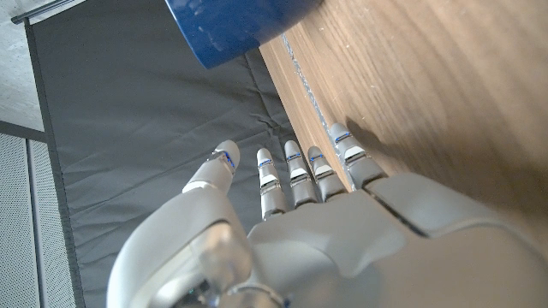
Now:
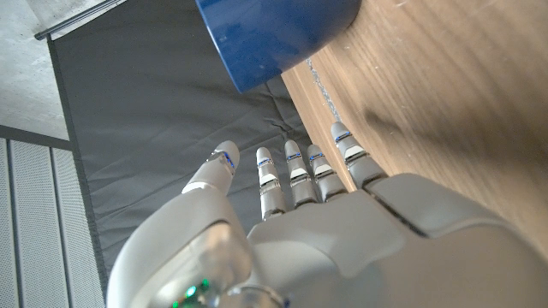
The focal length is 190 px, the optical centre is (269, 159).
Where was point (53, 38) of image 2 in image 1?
[31, 22]
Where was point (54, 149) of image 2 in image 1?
[31, 141]
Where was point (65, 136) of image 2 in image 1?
[41, 127]
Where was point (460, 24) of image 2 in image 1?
out of view
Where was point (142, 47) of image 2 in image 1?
[126, 36]
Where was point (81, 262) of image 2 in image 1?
[56, 261]
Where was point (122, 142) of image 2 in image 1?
[102, 134]
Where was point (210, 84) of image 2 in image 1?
[196, 77]
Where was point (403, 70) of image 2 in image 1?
[371, 44]
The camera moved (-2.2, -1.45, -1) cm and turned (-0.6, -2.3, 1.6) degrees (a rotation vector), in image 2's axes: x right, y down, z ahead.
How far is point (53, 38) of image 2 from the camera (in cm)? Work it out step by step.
In image 1: (31, 22)
Lens distortion: small, but non-square pixels can throw off triangulation
Estimated depth ≈ 80.4 cm
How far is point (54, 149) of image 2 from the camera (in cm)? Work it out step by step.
In image 1: (31, 141)
Lens distortion: small
Without the rotation = (31, 141) rotated by (0.6, 2.3, -1.6) degrees = (49, 146)
Disparity in x = 49 − 54 = -5 px, too small to triangulate
Estimated depth ≈ 129.4 cm
